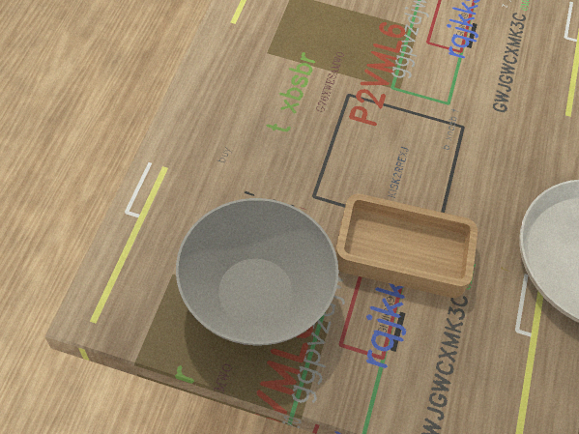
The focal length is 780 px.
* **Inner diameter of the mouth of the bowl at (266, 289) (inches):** 4.8
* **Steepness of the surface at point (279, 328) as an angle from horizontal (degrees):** 47
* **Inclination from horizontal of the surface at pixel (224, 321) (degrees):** 46
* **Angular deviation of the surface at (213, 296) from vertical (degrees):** 46
